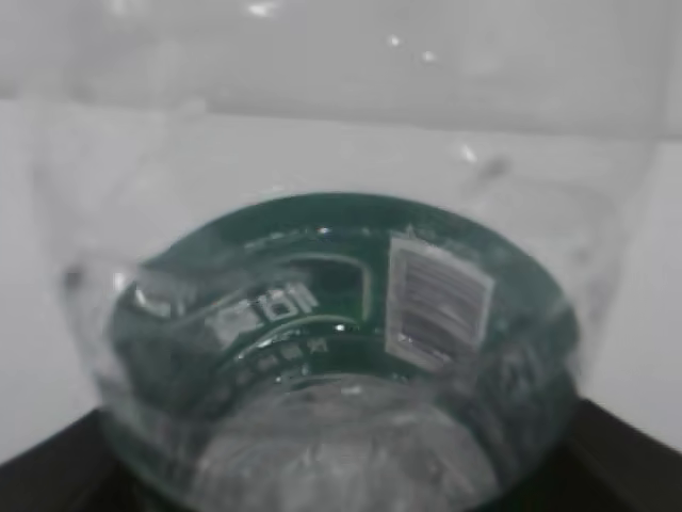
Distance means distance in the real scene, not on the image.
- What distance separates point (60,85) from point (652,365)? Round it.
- 15 inches.
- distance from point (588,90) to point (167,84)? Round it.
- 12 inches.
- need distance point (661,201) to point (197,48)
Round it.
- 12 inches.
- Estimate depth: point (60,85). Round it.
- 14 inches.
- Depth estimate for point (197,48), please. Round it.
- 14 inches.
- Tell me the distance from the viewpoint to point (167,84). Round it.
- 15 inches.
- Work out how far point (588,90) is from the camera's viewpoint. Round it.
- 15 inches.
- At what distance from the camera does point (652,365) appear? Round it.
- 7 inches.
